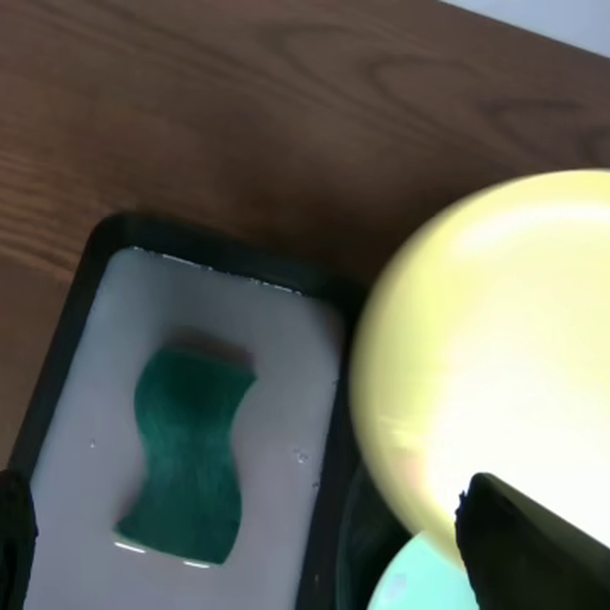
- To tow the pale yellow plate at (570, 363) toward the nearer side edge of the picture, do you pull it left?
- No
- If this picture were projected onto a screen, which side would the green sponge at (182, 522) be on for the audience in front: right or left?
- Left
